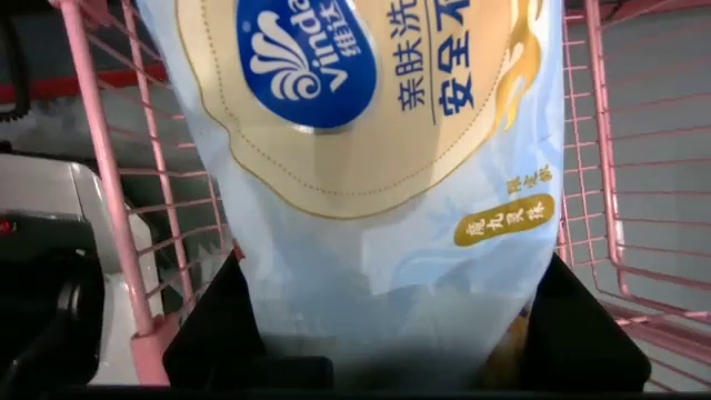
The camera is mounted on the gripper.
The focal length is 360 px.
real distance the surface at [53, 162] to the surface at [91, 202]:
3.8 in
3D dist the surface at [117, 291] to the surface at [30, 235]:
7.9 in
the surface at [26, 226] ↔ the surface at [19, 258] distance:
2.5 in
